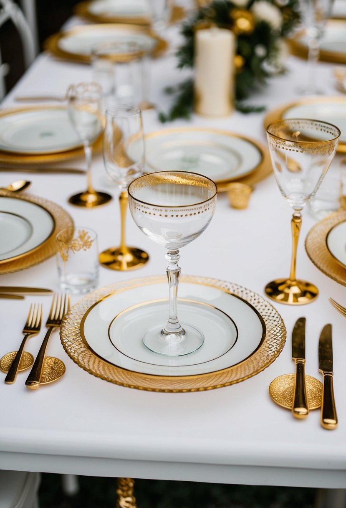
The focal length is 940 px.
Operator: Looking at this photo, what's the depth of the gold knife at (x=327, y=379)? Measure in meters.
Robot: 1.240 meters
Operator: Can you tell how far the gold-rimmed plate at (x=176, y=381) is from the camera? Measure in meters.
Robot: 1.190 meters
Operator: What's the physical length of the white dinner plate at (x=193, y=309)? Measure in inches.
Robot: 10.0 inches
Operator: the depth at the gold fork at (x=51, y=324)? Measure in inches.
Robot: 53.2 inches
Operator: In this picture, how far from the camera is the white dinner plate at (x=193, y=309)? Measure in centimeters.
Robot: 133.5 centimeters
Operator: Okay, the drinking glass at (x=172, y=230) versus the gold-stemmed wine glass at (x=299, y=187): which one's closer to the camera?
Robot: the drinking glass
